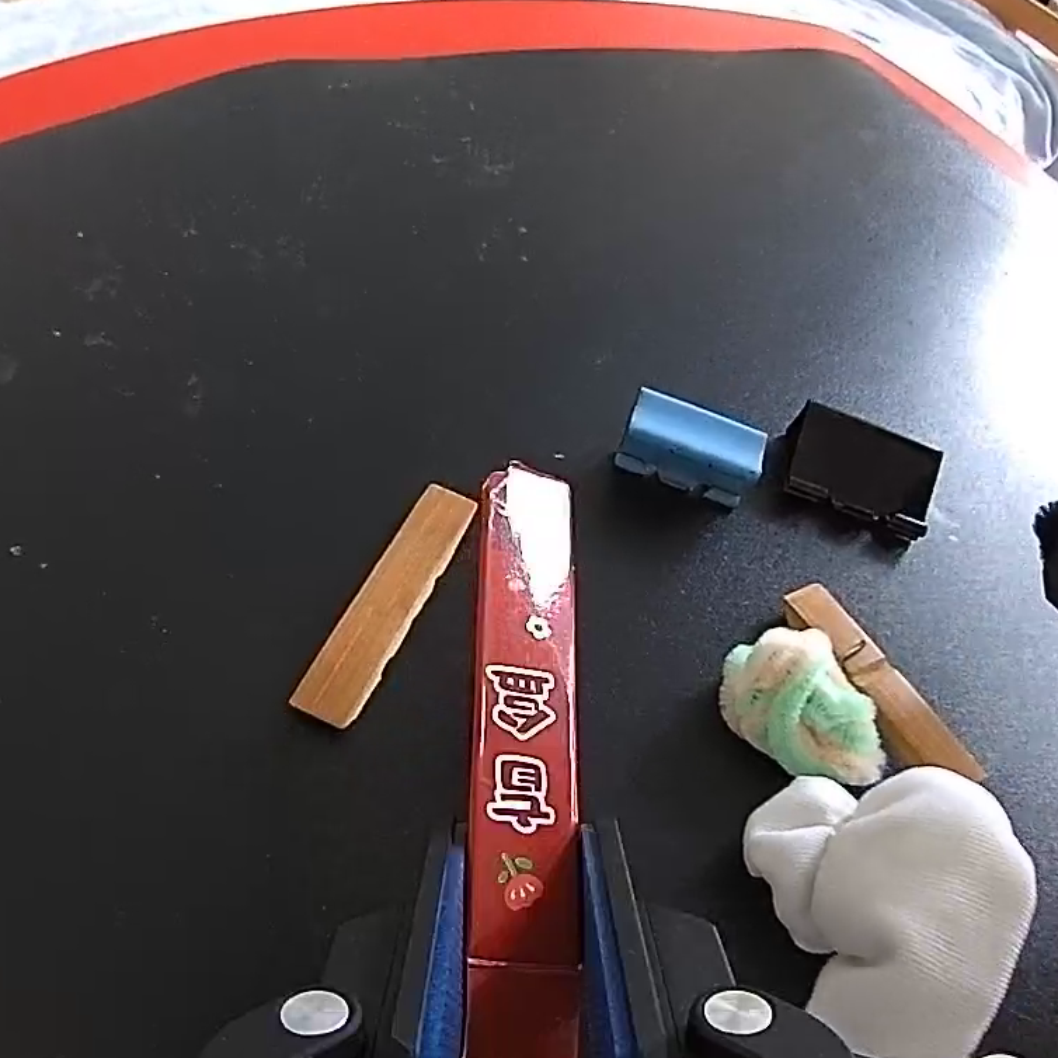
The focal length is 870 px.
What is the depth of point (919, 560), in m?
0.21
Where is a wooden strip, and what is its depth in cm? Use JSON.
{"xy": [386, 605], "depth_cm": 17.0}
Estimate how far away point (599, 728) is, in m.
0.17
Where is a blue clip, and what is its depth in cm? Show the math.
Position in the image: (689, 444)
Opposite edges: (626, 426), (763, 475)
Size in pixels = √((763 − 626)² + (475 − 426)²) = 145 px
Physical size ≈ 3.3 cm
Distance from the camera = focal length × physical size / size in pixels = 870 × 3.3 / 145 = 19.8 cm
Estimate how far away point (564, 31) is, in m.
0.35
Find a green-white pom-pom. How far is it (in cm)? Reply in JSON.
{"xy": [801, 703], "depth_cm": 16.0}
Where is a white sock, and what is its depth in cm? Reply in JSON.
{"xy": [893, 894], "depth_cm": 12.0}
